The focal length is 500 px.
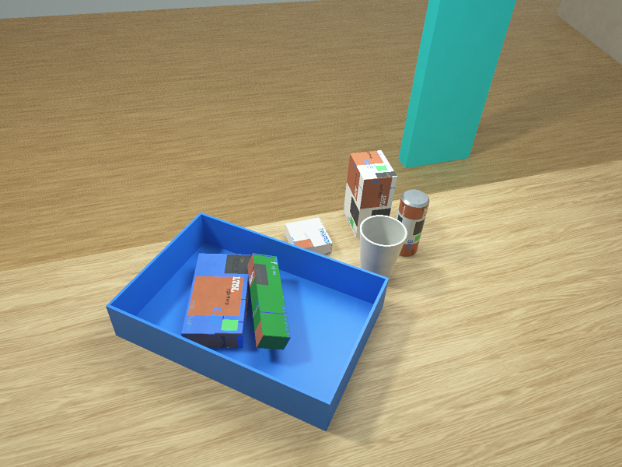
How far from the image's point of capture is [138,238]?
2348 mm

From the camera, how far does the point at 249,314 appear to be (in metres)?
0.87

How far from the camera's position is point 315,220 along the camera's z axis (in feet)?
3.34

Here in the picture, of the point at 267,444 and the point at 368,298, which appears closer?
the point at 267,444

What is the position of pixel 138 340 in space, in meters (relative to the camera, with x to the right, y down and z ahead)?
(-0.277, 0.172, 0.798)

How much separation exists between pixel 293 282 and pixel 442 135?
2146mm

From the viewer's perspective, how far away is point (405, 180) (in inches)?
110.24

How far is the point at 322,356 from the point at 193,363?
203mm

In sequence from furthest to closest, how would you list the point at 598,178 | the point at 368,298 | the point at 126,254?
1. the point at 598,178
2. the point at 126,254
3. the point at 368,298

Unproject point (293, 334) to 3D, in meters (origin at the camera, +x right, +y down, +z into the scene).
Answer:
(-0.030, 0.170, 0.838)

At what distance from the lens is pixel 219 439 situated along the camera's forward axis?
2.297 feet

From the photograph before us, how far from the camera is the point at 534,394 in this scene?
777mm

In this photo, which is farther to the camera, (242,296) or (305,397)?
(242,296)

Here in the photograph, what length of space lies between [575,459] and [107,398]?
682 millimetres

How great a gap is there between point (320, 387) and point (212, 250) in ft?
1.19

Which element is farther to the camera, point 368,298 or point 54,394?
point 368,298

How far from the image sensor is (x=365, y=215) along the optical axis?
0.99 metres

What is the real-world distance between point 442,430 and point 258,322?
0.32 meters

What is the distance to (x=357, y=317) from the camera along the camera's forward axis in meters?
0.87

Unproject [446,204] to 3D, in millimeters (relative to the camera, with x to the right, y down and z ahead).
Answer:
(309, -66, 1131)

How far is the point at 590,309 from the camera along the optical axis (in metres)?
0.91

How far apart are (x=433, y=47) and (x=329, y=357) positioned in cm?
204.5

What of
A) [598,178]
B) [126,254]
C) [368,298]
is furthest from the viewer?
[598,178]
